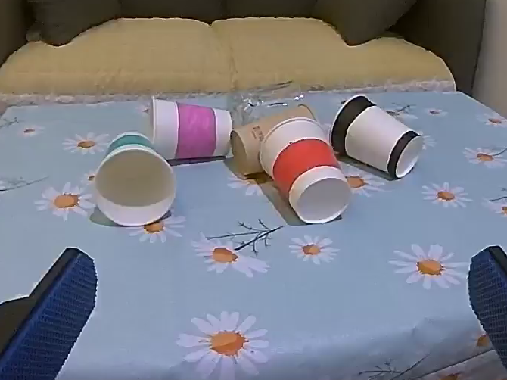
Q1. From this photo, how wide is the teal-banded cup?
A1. Roughly 7.4 cm.

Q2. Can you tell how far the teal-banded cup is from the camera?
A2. Roughly 39.5 cm.

